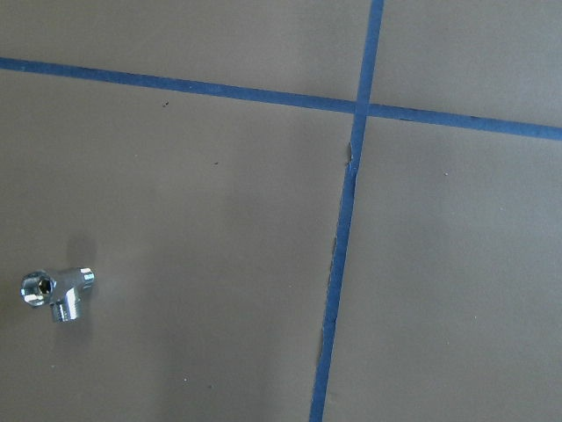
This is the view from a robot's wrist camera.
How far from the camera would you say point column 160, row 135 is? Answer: Around 0.338 m.
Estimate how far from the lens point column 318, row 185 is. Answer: It's roughly 0.329 m from the lens.
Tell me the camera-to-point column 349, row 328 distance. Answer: Estimated at 0.322 m.
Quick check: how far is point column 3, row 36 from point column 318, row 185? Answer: Close to 0.301 m.
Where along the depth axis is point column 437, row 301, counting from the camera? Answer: Point column 437, row 301 sits about 0.320 m away.
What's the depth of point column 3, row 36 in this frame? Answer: It's 0.350 m away.
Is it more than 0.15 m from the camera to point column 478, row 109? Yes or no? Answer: yes
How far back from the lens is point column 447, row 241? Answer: Maybe 0.321 m.
